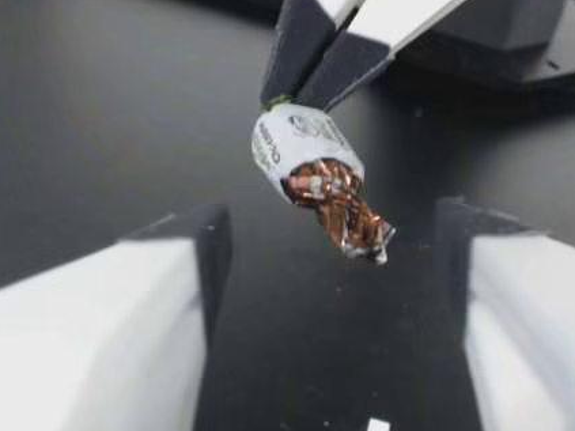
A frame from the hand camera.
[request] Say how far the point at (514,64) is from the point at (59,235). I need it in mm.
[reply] Close to 333 mm.
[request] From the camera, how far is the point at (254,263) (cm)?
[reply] It's about 44.6 cm away.
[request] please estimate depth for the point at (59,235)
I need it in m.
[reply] The point at (59,235) sits about 0.441 m away.
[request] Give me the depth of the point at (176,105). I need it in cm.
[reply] I'd estimate 53.7 cm.
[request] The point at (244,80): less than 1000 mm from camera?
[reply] Yes
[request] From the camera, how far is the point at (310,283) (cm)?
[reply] 44.0 cm.
